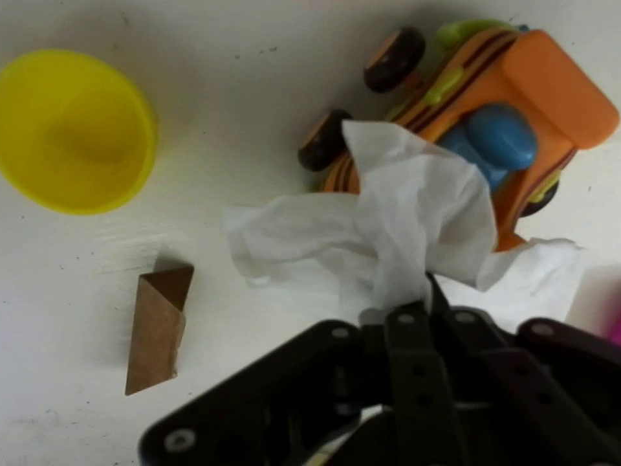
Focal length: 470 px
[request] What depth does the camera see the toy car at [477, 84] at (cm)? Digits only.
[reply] 16.6
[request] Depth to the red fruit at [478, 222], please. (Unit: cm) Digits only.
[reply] no red fruit visible
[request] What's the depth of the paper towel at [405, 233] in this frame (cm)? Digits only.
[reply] 14.1
